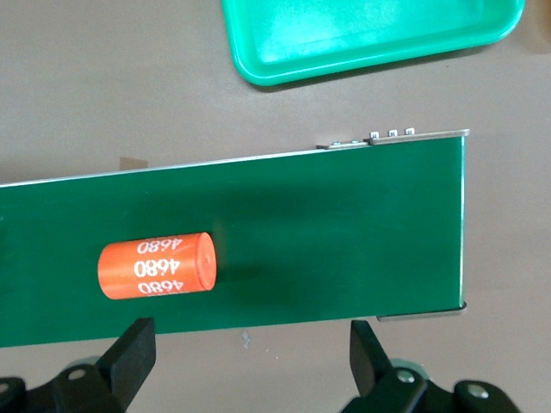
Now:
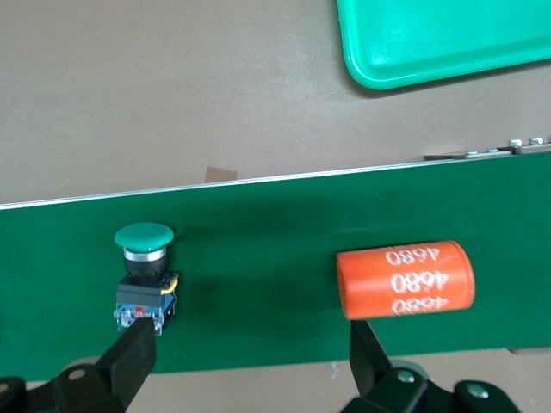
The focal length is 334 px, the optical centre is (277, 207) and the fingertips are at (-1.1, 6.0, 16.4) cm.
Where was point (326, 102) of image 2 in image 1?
[224, 97]
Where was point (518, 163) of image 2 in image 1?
[373, 153]
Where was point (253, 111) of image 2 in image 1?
[159, 105]
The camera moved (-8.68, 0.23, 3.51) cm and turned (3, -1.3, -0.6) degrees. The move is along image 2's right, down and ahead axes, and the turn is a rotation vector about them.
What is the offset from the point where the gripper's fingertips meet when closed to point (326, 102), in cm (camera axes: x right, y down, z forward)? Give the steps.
Match in image 1: (224, 97)
Lens distortion: small
Without the rotation = (224, 97) rotated by (-3, 1.3, 0.6) degrees = (234, 116)
Parallax in x = 234 - 326 = -92 px
Pixels from centre = 234 - 277 = -43 px
Depth = (focal length * move right - pixels from centre * move ahead) / parallax = (334 * (-8.68) - (-43) * 3.51) / (-92) = (-2899.12 - (-150.93)) / (-92) = -2748.19 / (-92) = 29.9 cm
Right of the camera = (x - centre x) * depth / focal length = (326 - 277) * 29.9 / 334 = 4.4 cm
Down from the camera = (y - centre y) * depth / focal length = (102 - 207) * 29.9 / 334 = -9.4 cm
From the fingertips = (right, down, depth) - fingertips = (4.4, -9.4, 29.9) - (-1.1, 6.0, 16.4) = (5.5, -15.4, 13.5) cm
If I closed now, would that point be between the fingertips? no
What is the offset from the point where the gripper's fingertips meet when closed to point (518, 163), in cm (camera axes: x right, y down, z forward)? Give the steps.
Match in image 1: (373, 153)
Lens distortion: small
Without the rotation = (373, 153) rotated by (-3, 1.3, 0.6) degrees = (381, 172)
Parallax in x = 381 - 518 = -137 px
Pixels from centre = 381 - 277 = 104 px
Depth = (focal length * move right - pixels from centre * move ahead) / parallax = (334 * (-8.68) - 104 * 3.51) / (-137) = (-2899.12 - 365.04) / (-137) = -3264.16 / (-137) = 23.8 cm
Right of the camera: about 17.4 cm
Down from the camera: about -3.2 cm
From the fingertips = (right, down, depth) - fingertips = (17.4, -3.2, 23.8) - (-1.1, 6.0, 16.4) = (18.5, -9.2, 7.4) cm
If I closed now, would that point be between the fingertips? no
